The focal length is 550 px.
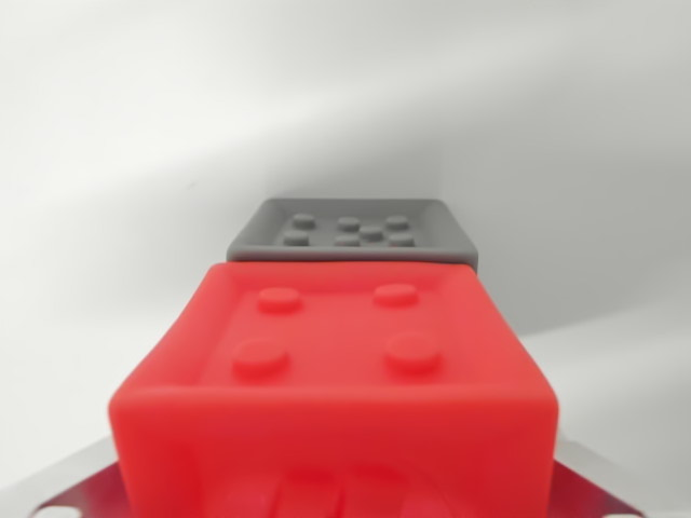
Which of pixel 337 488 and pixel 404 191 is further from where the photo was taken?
pixel 404 191

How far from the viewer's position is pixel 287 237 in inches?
5.08

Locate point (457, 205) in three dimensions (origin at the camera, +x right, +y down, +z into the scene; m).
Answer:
(0.031, -0.017, 0.168)

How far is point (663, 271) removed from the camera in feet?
0.57

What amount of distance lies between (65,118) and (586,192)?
156mm

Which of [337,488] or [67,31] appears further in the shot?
[67,31]

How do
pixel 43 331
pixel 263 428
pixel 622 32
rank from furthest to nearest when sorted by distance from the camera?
pixel 43 331
pixel 622 32
pixel 263 428

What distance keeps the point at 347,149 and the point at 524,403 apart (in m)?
0.11

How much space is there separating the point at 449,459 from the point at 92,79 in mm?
143

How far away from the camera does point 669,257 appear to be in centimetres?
17.2

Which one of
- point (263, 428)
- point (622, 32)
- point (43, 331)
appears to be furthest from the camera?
point (43, 331)

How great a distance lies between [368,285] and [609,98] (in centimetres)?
10.1

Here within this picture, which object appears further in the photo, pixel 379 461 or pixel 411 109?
pixel 411 109

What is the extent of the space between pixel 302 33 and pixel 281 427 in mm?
117

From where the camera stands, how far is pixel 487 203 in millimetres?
167

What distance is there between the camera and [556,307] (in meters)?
0.18

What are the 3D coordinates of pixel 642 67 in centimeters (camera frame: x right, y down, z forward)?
(8.1, -5.4, 15.5)

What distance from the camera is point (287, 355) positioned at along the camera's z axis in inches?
3.21

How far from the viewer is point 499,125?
0.16 m

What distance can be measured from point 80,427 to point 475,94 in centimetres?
17.2

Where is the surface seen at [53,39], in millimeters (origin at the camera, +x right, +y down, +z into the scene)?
(-84, -62, 153)

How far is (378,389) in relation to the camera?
73 millimetres

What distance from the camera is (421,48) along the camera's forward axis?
154 millimetres
